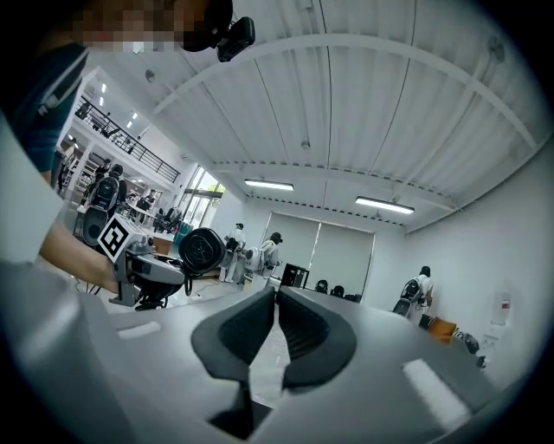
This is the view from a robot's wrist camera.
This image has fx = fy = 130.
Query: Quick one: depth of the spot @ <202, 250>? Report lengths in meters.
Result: about 0.2 m
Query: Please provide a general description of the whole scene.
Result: The photo is a wide-angle view of a bright indoor space with white walls and a white ceiling fitted with lights. A gripper is in the foreground, and a person at the left is close to the camera beside another handheld device. Several other people are visible in the background, along with a railing on an upper level.
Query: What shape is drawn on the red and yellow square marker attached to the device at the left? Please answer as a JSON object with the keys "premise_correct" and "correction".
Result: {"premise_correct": false, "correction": "The square marker on the device at the left is black and white, not red and yellow; it bears a blocky geometric pattern."}
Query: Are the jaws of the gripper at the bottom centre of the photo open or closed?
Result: The gripper appears to be closed, or very nearly so, with its fingertips together.
